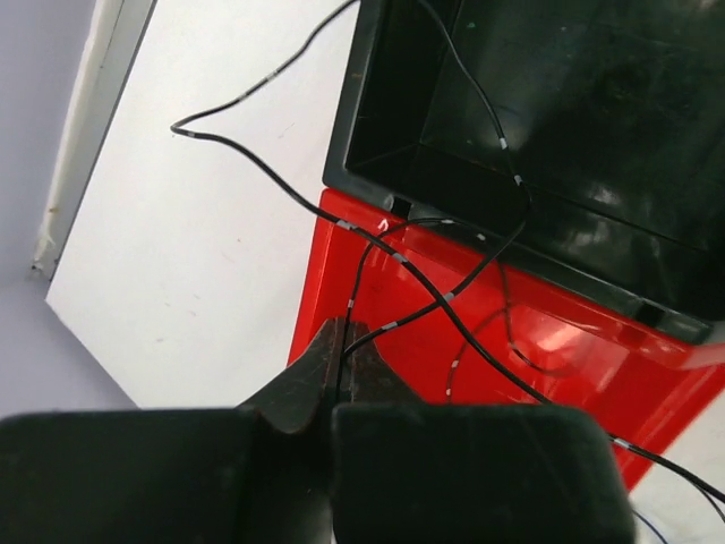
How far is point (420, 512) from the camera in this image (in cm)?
2.9

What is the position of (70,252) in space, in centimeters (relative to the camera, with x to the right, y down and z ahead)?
(-27.8, -2.5, 41.4)

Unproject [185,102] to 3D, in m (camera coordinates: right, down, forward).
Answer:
(-0.117, -0.114, 0.286)

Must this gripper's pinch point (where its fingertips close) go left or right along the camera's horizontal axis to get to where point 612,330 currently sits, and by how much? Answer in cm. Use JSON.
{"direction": "right", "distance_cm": 9.0}

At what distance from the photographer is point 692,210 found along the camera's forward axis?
18.2 cm

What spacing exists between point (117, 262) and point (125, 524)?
1.352ft

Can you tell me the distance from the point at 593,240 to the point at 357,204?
107 mm

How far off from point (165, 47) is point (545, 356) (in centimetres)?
29.3

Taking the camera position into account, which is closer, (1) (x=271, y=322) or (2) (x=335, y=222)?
(2) (x=335, y=222)

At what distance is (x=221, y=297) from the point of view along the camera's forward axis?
0.343m

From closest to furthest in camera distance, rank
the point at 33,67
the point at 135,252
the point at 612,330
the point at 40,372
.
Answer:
the point at 612,330, the point at 33,67, the point at 135,252, the point at 40,372

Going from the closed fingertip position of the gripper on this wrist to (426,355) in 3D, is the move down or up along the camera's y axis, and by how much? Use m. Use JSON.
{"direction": "down", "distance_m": 0.031}

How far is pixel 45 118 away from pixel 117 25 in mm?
98

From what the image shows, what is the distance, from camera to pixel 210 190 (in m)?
0.306

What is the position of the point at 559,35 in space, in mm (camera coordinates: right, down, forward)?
(80, -100, 181)

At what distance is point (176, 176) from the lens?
0.315 metres

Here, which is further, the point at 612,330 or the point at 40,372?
the point at 40,372

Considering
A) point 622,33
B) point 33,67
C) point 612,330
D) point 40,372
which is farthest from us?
point 40,372

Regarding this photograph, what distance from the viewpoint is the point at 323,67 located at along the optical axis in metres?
0.236

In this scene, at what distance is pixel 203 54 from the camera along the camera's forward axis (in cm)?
26.6

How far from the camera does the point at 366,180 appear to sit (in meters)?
0.164

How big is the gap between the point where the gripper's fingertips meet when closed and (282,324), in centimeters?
18.4

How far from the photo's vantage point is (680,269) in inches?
7.18

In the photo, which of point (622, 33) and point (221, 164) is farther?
point (221, 164)

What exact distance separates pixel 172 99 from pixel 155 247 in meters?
0.122

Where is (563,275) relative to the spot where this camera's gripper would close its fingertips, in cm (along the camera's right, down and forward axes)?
(7.3, -1.7, 0.0)

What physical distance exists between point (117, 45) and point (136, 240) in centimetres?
14.4
